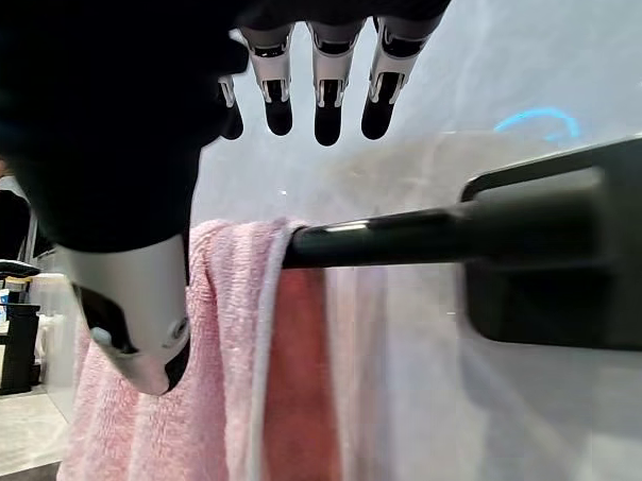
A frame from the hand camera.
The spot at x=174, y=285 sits 7 cm from the camera.
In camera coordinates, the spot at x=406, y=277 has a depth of 20 cm.
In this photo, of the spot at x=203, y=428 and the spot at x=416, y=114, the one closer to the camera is the spot at x=203, y=428.
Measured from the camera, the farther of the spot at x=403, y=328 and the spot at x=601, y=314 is the spot at x=403, y=328.
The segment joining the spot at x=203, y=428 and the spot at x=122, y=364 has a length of 8 cm.
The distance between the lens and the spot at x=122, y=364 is 7 cm.
